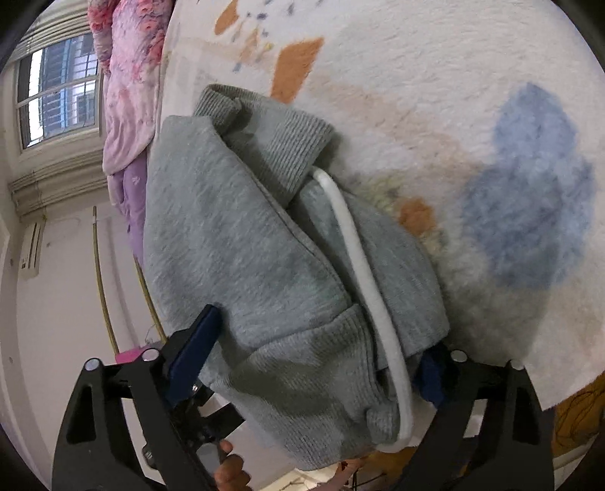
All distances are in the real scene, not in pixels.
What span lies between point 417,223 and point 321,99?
7.7cm

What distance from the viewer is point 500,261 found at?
2.43 inches

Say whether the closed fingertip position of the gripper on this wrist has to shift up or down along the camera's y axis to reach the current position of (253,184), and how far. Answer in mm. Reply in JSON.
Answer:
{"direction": "up", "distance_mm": 64}

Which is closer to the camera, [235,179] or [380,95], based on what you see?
[380,95]

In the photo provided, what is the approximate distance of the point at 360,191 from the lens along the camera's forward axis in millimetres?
102

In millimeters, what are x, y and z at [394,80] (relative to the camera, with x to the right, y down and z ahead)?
(38, -68, 71)

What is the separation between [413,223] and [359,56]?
81mm

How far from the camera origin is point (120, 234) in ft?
8.363

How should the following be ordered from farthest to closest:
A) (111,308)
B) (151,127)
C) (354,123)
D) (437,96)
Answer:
(111,308) → (151,127) → (354,123) → (437,96)

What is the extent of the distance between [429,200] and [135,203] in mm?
938

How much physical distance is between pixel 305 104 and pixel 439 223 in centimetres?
9.1

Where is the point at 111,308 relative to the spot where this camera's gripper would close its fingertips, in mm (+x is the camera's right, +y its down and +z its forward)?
(-2021, 621, 1636)

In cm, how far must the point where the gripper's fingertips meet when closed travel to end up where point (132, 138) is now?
72.2

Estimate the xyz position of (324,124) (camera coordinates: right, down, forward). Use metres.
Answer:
(0.011, -0.058, 0.099)

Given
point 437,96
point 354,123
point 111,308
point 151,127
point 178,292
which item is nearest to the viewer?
point 437,96

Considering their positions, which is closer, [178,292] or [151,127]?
[178,292]

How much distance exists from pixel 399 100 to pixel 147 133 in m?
0.652

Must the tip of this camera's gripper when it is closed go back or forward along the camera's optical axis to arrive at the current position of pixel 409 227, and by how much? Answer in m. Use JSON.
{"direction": "back", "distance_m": 0.040}

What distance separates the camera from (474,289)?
73 millimetres

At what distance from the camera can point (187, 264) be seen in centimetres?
11.8

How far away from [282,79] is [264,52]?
3.5 cm

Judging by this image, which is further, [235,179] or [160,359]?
[235,179]

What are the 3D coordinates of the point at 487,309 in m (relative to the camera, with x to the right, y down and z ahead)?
(0.076, 0.026, 0.069)

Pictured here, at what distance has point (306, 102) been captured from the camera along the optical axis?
10.8 centimetres

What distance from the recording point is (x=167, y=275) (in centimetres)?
12.1

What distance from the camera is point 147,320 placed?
6.125 ft

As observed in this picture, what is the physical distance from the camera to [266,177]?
4.40 inches
